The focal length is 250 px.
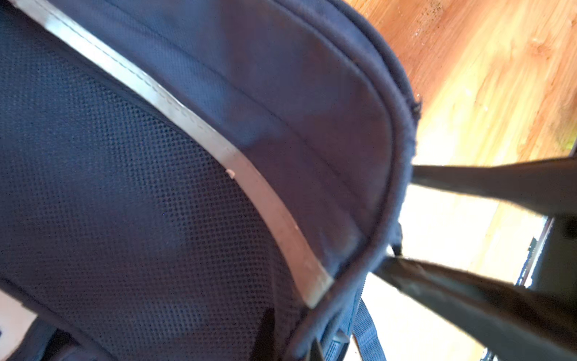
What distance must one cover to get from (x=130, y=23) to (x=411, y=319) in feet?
1.123

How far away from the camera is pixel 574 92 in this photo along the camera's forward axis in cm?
37.0

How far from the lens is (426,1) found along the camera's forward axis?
1.028 feet

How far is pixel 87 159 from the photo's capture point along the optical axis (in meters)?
0.099

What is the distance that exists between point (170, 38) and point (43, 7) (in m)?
0.051

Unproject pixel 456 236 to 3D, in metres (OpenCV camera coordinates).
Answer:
(0.205, 0.064, 0.303)

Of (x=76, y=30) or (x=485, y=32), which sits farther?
(x=485, y=32)

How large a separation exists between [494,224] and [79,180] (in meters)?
0.415

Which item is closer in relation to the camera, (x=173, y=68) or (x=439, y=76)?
(x=173, y=68)

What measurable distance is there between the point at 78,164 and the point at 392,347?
32.1 cm

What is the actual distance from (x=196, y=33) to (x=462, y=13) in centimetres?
38.7

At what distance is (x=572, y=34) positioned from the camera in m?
0.377

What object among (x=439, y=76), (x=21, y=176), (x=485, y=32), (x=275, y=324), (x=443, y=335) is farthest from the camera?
(x=485, y=32)

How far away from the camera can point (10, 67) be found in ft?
0.333

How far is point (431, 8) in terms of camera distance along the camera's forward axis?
314 mm

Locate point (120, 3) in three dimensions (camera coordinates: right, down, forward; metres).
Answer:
(-0.064, -0.063, 0.092)

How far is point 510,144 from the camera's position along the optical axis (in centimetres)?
33.3

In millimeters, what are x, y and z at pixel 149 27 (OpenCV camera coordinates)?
(-52, -53, 91)

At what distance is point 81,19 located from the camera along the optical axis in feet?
0.298

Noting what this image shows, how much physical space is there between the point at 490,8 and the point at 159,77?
0.448m

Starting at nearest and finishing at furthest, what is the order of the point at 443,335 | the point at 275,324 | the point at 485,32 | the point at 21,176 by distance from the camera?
the point at 275,324, the point at 21,176, the point at 443,335, the point at 485,32

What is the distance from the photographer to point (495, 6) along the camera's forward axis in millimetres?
342

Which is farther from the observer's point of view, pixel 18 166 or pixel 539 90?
pixel 539 90
